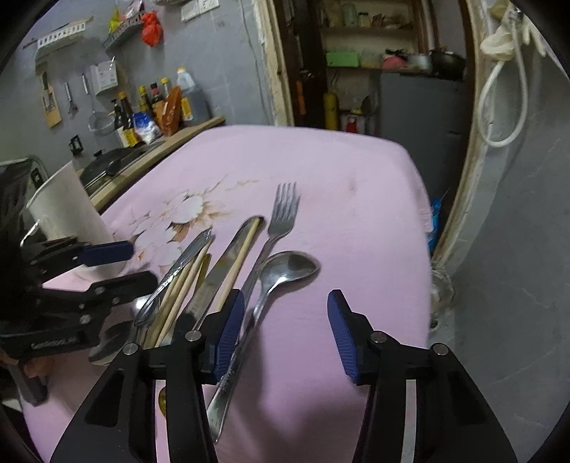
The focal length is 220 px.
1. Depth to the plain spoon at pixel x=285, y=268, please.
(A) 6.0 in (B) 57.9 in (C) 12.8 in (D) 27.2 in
A
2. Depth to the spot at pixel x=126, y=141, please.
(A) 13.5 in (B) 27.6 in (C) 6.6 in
B
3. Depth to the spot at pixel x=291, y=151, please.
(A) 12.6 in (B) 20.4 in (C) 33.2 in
A
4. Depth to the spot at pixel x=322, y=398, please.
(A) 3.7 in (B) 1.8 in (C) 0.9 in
A
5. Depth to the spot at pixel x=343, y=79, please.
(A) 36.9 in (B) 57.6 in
B
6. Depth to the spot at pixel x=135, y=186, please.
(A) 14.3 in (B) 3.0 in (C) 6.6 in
A
